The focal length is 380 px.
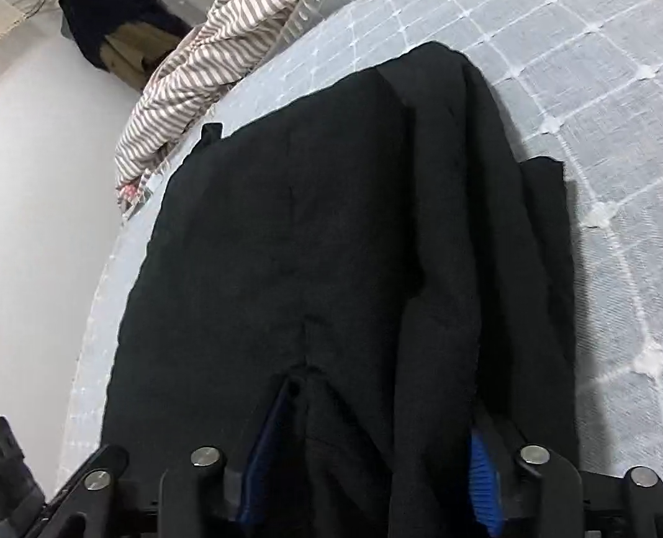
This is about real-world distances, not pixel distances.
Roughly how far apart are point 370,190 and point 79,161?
5.599 ft

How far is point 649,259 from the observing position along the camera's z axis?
4.34 inches

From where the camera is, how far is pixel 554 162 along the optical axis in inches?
5.92

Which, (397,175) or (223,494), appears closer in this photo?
(223,494)

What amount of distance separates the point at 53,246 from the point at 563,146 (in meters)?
1.594

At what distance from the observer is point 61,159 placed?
1.272 meters

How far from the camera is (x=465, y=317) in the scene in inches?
4.47

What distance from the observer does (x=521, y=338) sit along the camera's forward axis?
0.114 metres

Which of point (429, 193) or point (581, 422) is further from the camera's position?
point (429, 193)

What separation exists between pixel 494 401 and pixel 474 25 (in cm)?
30.9

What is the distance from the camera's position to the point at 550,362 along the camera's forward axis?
10.8 centimetres

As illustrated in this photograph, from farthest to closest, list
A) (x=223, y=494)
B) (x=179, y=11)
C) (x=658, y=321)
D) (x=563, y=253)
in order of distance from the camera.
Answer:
(x=179, y=11), (x=563, y=253), (x=658, y=321), (x=223, y=494)

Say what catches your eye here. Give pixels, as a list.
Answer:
- black garment (306,246)

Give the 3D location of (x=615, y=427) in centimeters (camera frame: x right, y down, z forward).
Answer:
(9.9, 5.7, 9.7)

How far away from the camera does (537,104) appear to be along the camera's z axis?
184 mm

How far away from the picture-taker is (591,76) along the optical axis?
0.160 metres

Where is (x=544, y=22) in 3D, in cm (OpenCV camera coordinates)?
(15.4, -18.9, 20.5)

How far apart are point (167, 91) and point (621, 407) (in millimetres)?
1018
